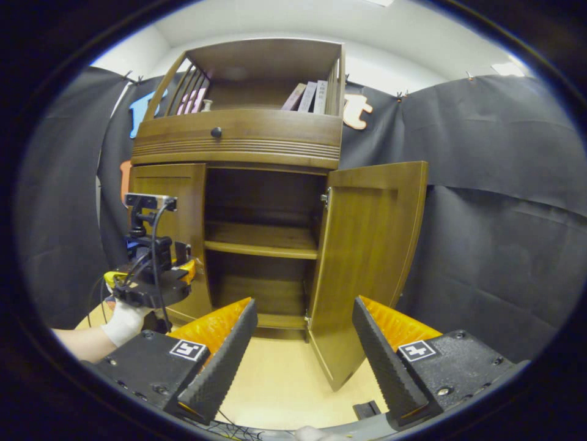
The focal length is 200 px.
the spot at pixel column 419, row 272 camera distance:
30.4in.
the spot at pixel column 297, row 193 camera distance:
30.9in.
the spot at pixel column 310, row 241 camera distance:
22.8in.
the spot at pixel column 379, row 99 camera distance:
37.2in.
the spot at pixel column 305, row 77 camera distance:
25.9in.
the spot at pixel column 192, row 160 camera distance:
15.6in.
